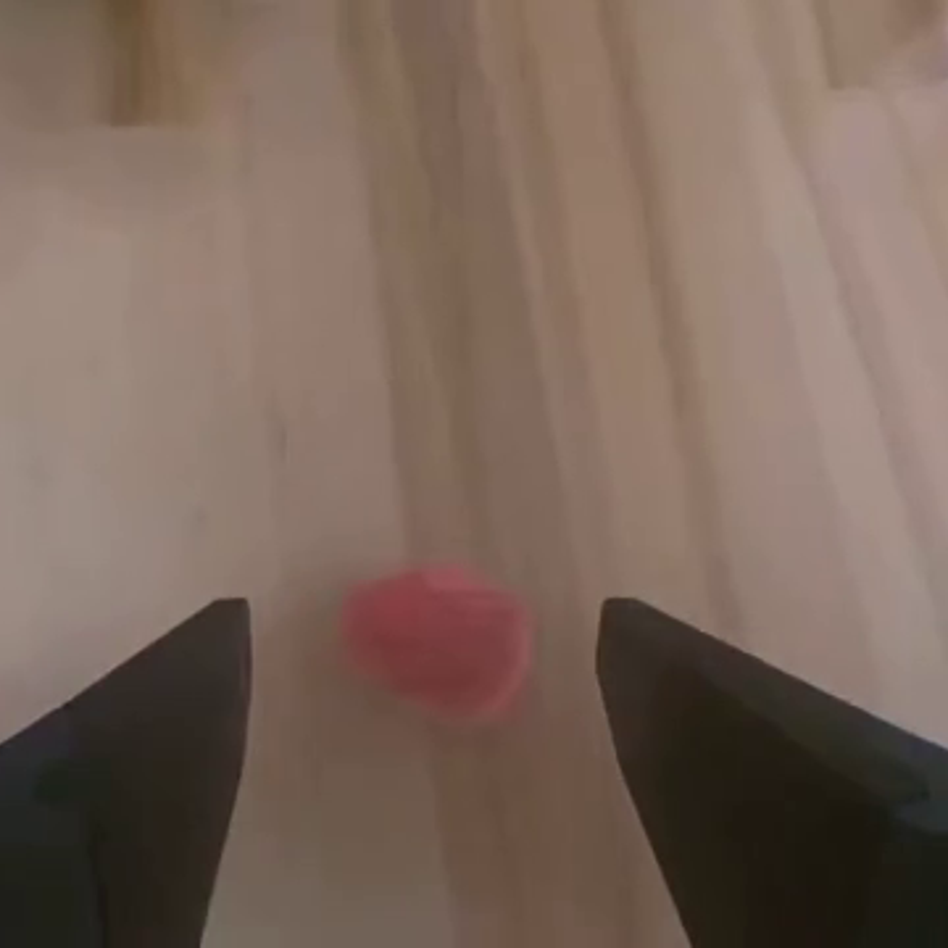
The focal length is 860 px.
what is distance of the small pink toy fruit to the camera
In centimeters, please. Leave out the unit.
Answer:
11.6
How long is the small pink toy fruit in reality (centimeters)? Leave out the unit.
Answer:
2.8
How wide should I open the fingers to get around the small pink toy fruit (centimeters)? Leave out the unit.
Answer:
2.0
